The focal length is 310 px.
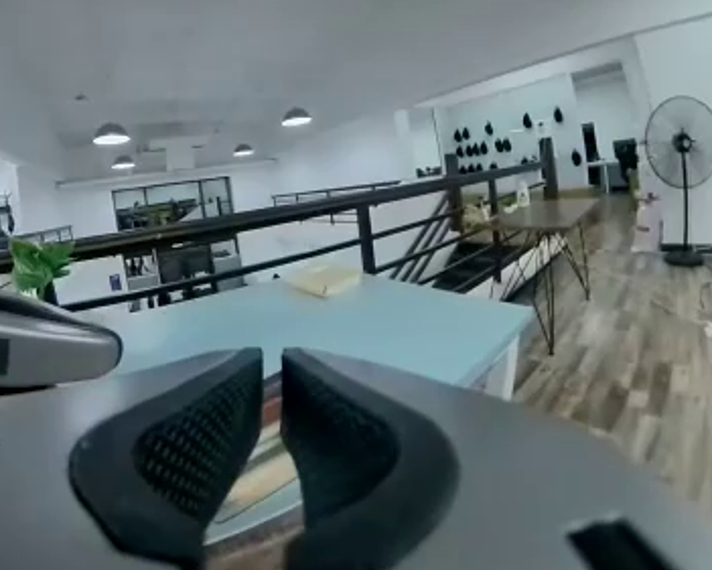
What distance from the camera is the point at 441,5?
117.94 inches

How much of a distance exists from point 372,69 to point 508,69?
7.268 feet

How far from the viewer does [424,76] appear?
3.704 meters

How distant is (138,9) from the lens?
5.828ft

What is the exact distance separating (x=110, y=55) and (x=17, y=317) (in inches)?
181.19

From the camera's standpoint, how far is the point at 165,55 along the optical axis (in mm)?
2789

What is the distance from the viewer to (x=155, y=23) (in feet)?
6.883

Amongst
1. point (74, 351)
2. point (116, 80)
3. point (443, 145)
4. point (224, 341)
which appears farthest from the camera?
point (443, 145)

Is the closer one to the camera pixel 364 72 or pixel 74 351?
pixel 74 351

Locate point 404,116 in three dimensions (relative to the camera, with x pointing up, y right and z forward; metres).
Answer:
(2.731, 0.931, 4.659)

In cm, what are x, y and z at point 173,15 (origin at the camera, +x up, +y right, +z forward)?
(297.0, -194.0, 210.0)

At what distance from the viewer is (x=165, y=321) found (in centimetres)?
76.5

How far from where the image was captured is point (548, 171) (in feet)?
10.232

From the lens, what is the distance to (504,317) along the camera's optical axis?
0.680 metres

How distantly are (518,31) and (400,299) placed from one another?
12.308 feet

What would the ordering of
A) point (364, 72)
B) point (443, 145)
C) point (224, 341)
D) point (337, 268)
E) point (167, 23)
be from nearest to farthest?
1. point (224, 341)
2. point (337, 268)
3. point (167, 23)
4. point (364, 72)
5. point (443, 145)

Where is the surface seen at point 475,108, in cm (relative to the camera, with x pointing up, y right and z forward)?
(312.7, 241.9, 513.1)

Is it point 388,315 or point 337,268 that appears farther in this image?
point 337,268

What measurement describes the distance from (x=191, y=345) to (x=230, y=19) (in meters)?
3.993

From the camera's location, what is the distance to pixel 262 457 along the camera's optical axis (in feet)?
1.202

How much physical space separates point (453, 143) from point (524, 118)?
1500 millimetres

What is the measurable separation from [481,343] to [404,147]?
16.018 feet
